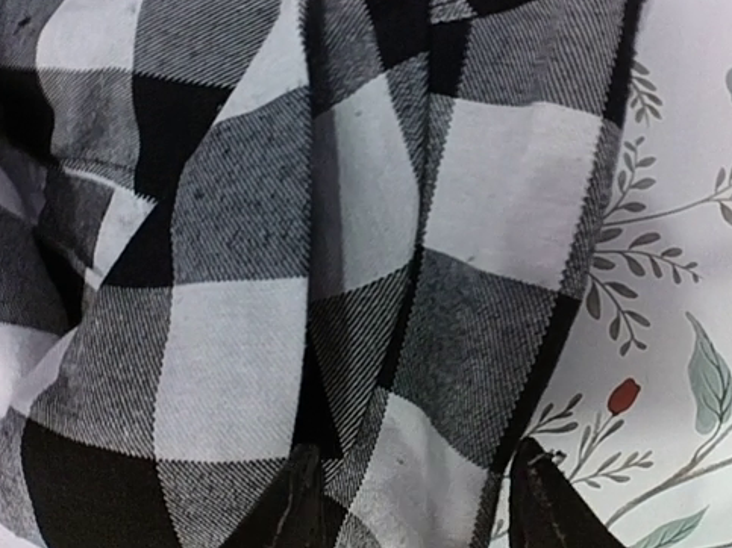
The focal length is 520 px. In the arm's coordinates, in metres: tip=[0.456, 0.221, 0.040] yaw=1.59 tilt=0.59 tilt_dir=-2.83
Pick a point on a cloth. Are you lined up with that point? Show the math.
Cloth: pixel (273, 103)
Spot straight below the gripper: (425, 442)
Error right in the image ≈ -0.031 m
Error up in the image ≈ 0.076 m
Image right, in the arm's axes = (cos(yaw), sin(yaw)) = (cos(1.59), sin(1.59)) = (-0.019, 1.000)
Image up, in the arm's axes = (-sin(yaw), cos(yaw)) = (-1.000, -0.019)
Move = error right · image right + error up · image up = -0.031 · (-0.019, 1.000) + 0.076 · (-1.000, -0.019) = (-0.075, -0.032) m
Goal = tip + move = (0.456, 0.221) + (-0.075, -0.032) = (0.381, 0.189) m
Length of the move = √((-0.075)² + (-0.032)²) = 0.082 m
Lined up (within 0.02 m)? 0.082 ≥ 0.02, so no
